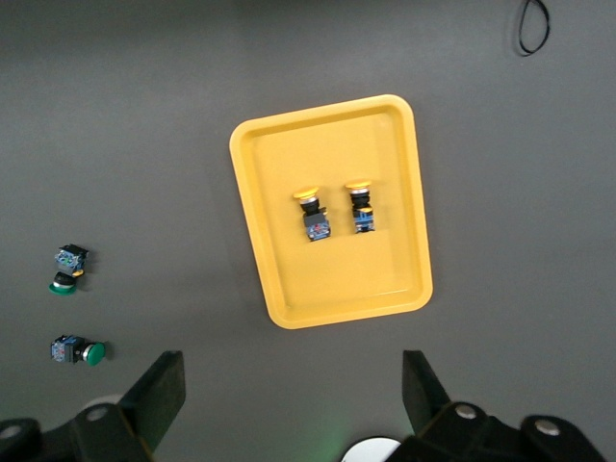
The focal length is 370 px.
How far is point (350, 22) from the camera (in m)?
0.518
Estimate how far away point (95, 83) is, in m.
0.553
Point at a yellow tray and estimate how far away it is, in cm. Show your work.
Position in the image: (347, 276)
Edges: (317, 108), (355, 319)
Size in pixels = sqrt((355 - 317)^2 + (319 - 108)^2) = 214 px
Actual size: about 33.3 cm
Depth = focal length * actual size / size in pixels = 370 * 33.3 / 214 = 57.6 cm
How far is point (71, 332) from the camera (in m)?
0.666
